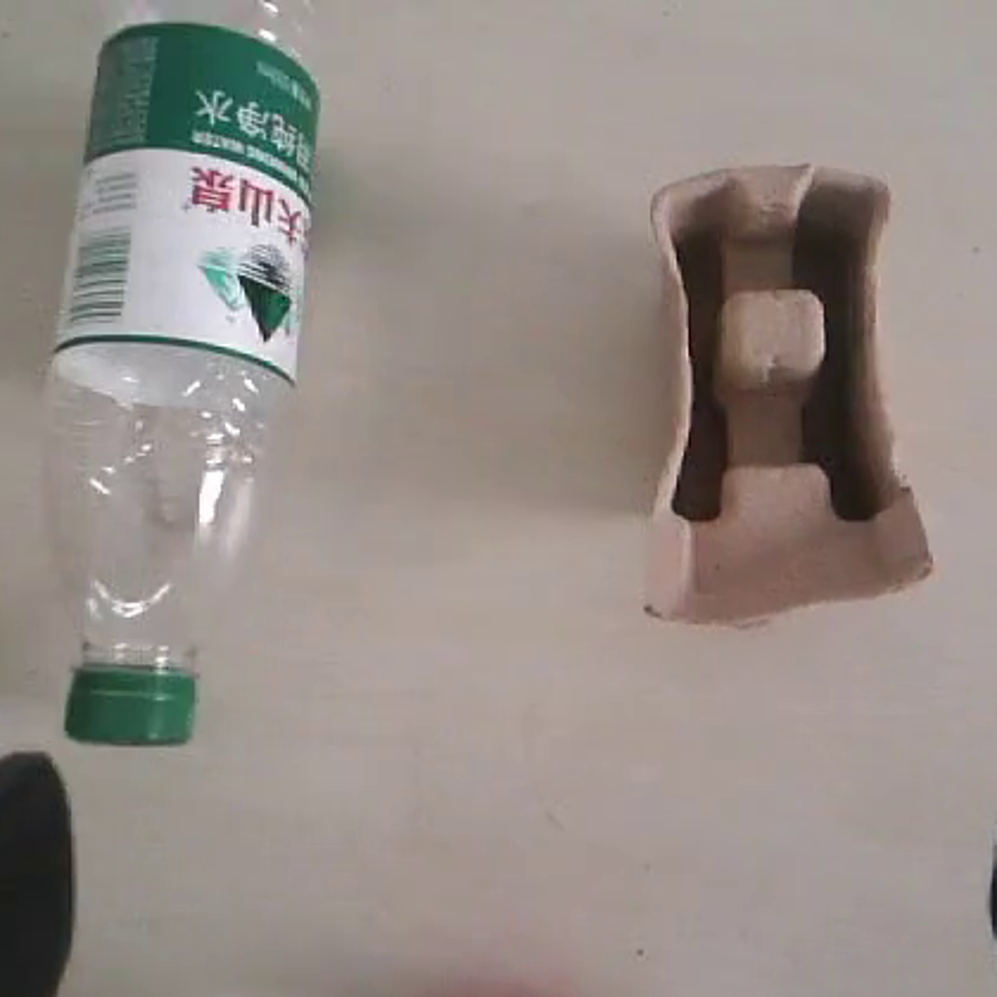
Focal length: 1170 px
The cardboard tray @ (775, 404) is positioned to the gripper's right.
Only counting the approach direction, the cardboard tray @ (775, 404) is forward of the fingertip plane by 0.197 m.
